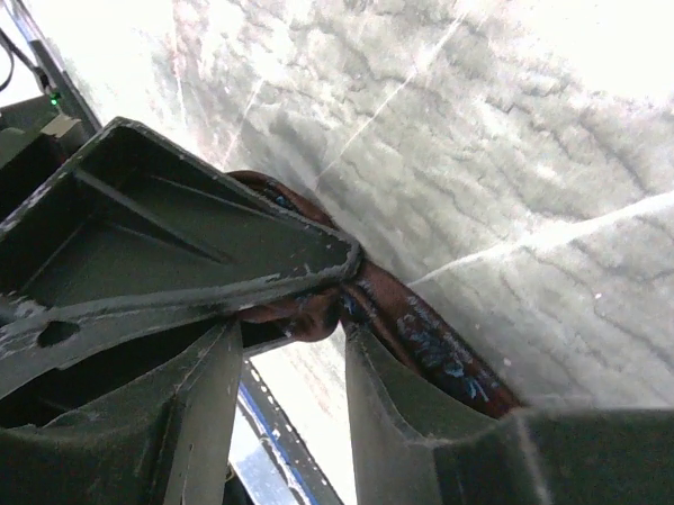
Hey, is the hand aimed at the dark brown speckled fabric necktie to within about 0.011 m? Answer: No.
